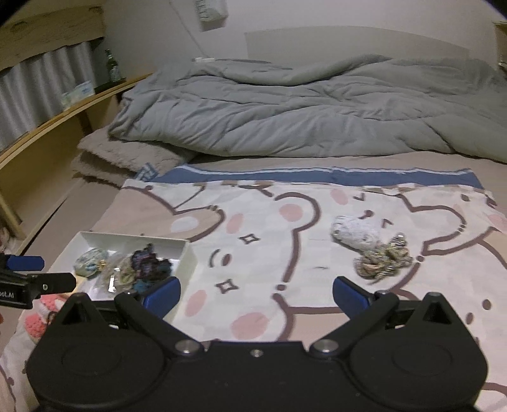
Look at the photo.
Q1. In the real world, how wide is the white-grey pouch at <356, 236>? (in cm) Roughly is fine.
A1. Around 5 cm, I'd say.

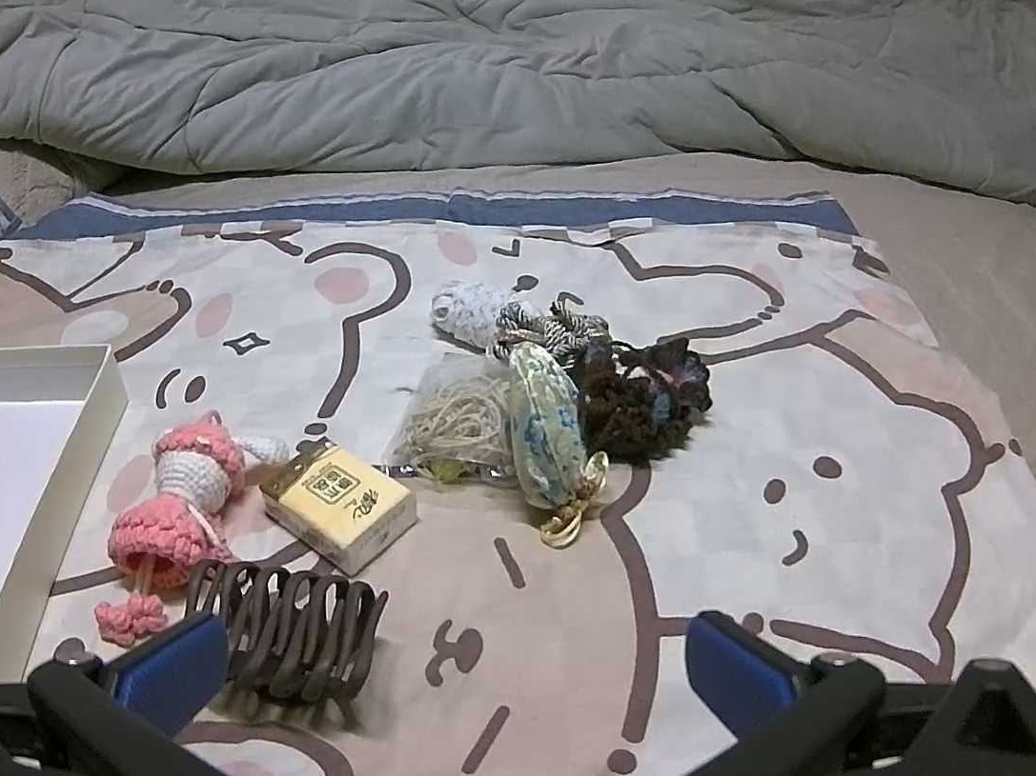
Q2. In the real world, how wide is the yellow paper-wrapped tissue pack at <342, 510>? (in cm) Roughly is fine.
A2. Around 7 cm, I'd say.

